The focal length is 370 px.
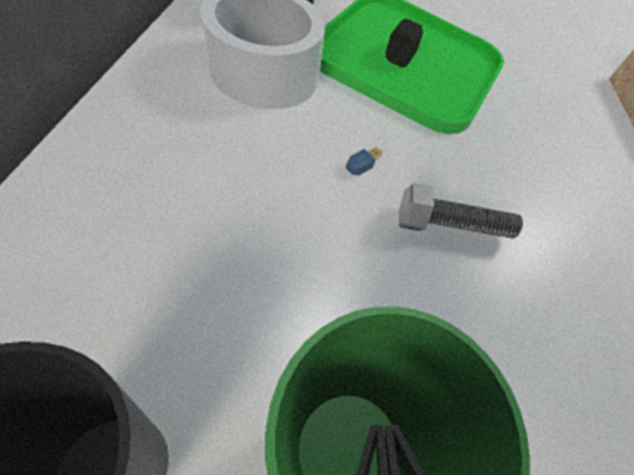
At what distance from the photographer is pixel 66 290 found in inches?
9.07

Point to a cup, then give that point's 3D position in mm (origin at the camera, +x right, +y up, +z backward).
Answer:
(431, 412), at (54, -83, -161)

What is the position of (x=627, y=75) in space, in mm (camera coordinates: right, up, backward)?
(358, 184, -414)

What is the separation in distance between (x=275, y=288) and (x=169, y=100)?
0.623 ft

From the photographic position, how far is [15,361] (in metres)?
0.126

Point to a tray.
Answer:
(427, 78)

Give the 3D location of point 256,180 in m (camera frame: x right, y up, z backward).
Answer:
(-0.044, 0.041, -0.292)

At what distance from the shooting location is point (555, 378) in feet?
0.743

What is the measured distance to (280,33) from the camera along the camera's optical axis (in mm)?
370

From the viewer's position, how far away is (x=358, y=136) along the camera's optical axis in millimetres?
332

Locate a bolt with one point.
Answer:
(453, 215)

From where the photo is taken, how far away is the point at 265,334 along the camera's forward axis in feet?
0.742

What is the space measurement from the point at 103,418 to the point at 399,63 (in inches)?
15.03

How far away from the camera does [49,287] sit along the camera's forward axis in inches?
9.07

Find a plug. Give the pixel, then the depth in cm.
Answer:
(362, 161), 30.1 cm

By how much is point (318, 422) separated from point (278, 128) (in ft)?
0.767

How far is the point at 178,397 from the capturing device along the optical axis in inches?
7.96
